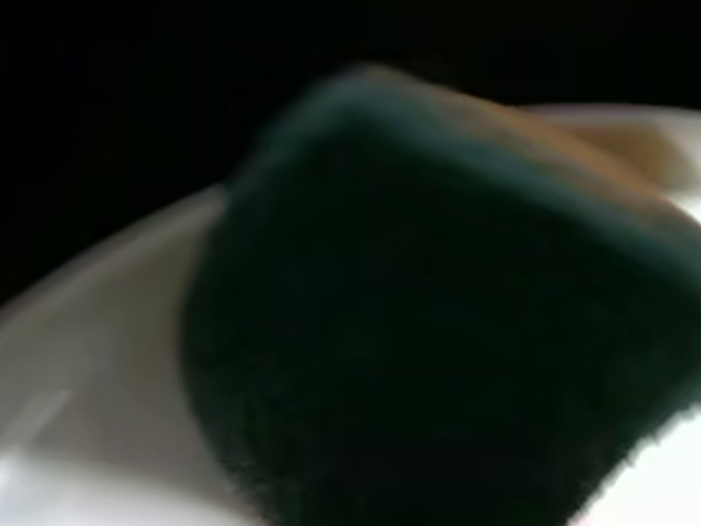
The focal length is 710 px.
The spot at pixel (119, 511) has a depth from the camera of 0.103 m.
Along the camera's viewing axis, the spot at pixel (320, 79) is 0.087 m out.
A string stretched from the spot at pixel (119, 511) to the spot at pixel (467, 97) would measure 0.076 m.
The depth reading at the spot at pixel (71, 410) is 0.096 m.
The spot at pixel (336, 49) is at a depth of 0.086 m.
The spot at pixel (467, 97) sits 0.089 m from the camera.
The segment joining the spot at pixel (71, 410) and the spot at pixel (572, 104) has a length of 0.078 m.
